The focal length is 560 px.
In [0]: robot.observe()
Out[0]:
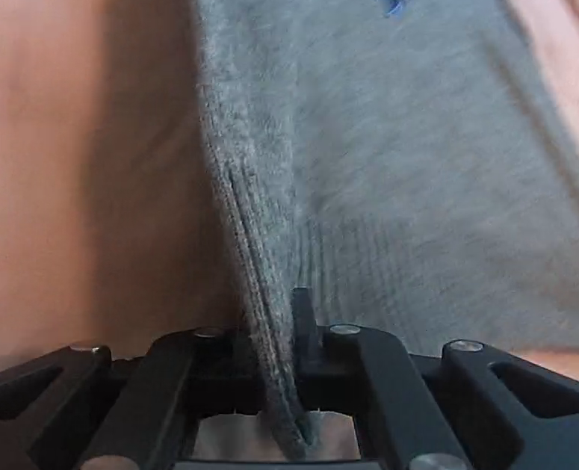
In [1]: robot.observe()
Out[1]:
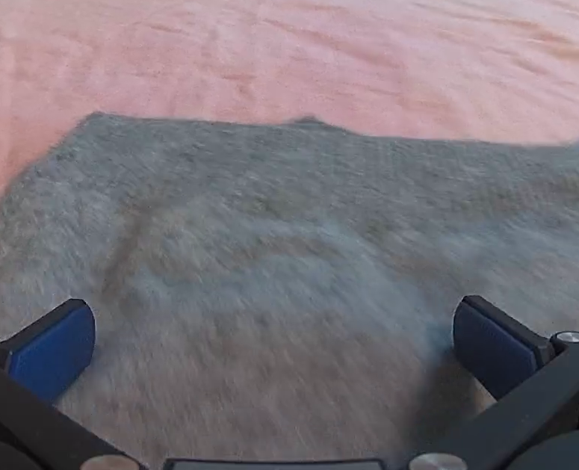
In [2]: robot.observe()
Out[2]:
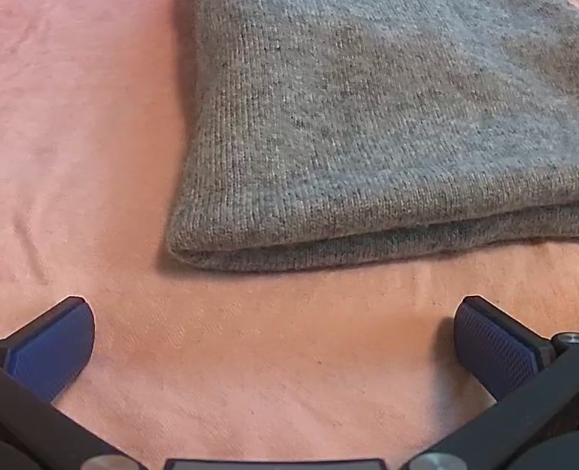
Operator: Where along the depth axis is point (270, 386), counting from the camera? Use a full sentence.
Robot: The depth of point (270, 386) is 0.134 metres.
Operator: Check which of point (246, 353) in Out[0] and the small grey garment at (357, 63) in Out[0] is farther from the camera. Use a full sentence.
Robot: Out of point (246, 353) in Out[0] and the small grey garment at (357, 63) in Out[0], the one further from the camera is the small grey garment at (357, 63) in Out[0].
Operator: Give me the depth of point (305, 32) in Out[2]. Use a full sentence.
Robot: Judging by eye, point (305, 32) in Out[2] is 0.165 metres from the camera.
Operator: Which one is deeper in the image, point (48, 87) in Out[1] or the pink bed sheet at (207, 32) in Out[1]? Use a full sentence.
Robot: Of the pink bed sheet at (207, 32) in Out[1] and point (48, 87) in Out[1], the one sitting further away is the pink bed sheet at (207, 32) in Out[1].
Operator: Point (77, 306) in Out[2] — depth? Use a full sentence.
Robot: The distance from the camera to point (77, 306) in Out[2] is 0.124 metres.
